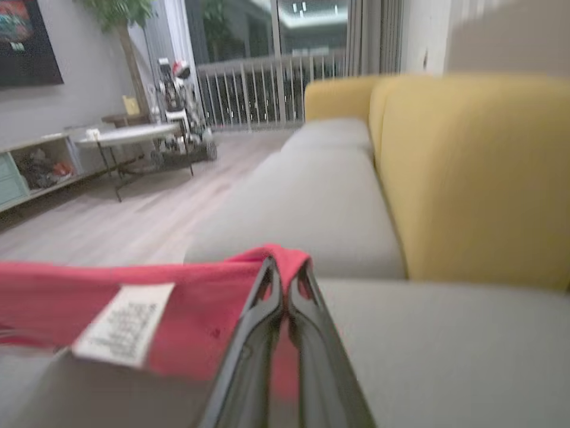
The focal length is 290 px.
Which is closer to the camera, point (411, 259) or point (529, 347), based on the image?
point (529, 347)

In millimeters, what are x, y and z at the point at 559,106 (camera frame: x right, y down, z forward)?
(447, -175, 478)

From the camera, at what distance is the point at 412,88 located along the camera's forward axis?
3.409 feet

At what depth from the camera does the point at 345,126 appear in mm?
2348

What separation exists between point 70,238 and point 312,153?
1.535 meters

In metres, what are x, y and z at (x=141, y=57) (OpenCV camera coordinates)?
(-1.713, -1.858, 3.565)

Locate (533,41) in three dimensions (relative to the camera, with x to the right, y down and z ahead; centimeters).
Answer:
(65.6, -45.5, 78.4)

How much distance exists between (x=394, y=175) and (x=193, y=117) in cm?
269.8

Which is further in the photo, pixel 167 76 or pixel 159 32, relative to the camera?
pixel 159 32

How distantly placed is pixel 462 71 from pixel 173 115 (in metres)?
2.539

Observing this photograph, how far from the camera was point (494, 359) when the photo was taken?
0.365 m

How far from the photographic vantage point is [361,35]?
342.6 centimetres

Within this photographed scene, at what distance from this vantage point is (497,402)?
1.024 feet

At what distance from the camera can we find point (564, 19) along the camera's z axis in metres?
0.649

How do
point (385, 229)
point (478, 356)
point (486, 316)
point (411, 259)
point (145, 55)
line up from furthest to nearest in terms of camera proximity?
point (145, 55) → point (385, 229) → point (411, 259) → point (486, 316) → point (478, 356)

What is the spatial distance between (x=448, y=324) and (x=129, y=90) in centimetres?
406.1

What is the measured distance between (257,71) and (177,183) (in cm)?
226.8

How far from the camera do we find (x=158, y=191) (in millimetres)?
2431

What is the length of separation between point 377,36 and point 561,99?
3.446 metres

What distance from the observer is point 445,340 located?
0.399 m

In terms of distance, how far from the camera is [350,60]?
11.693 ft

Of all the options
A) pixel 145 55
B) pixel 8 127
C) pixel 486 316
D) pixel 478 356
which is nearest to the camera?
pixel 478 356
